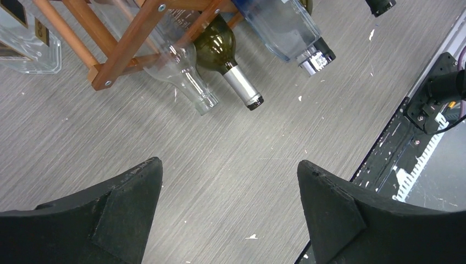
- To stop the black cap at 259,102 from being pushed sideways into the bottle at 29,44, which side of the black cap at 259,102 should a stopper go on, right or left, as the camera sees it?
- Left
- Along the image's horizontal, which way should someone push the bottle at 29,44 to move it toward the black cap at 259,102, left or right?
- Right
